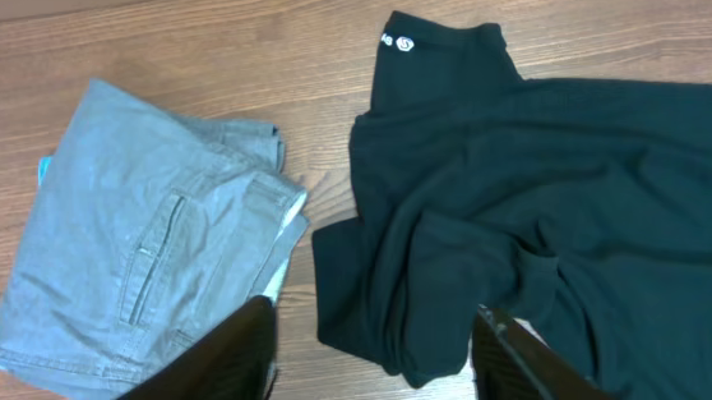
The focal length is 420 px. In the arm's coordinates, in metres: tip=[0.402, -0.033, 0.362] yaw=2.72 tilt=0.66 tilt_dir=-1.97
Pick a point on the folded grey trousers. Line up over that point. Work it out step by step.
Folded grey trousers: at (133, 247)
Where the gripper would land: (379, 270)
Gap right in the image ≈ -0.236 m
Gap up in the image ≈ 0.020 m
Image right, in the arm's axes = (cos(yaw), sin(yaw)) = (cos(2.72), sin(2.72)) = (-0.912, 0.409)
Image up, in the arm's axes = (-sin(yaw), cos(yaw)) = (-0.409, -0.912)
Move = gap right × image right + gap up × image up = -0.236 × (-0.912, 0.409) + 0.020 × (-0.409, -0.912) = (0.207, -0.115) m
Target = tip + move = (0.402, -0.033) + (0.207, -0.115) = (0.609, -0.148) m
Distance to move = √(0.207² + (-0.115)²) = 0.237 m
Lined up already (within 0.02 m)? 0.237 ≥ 0.02, so no
